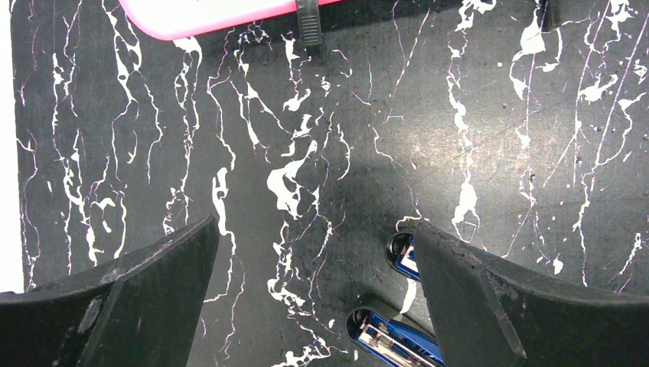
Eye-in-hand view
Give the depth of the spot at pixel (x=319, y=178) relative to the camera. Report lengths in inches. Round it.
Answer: It's about 9 inches away.
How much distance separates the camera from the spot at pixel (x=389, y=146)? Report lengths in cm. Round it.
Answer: Roughly 23 centimetres.
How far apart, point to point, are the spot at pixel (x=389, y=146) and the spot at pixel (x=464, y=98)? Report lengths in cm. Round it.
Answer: It's about 6 centimetres.
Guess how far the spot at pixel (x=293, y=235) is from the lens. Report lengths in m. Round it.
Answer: 0.25 metres from the camera.
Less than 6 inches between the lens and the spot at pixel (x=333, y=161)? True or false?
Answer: False
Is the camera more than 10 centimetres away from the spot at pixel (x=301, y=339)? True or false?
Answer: True
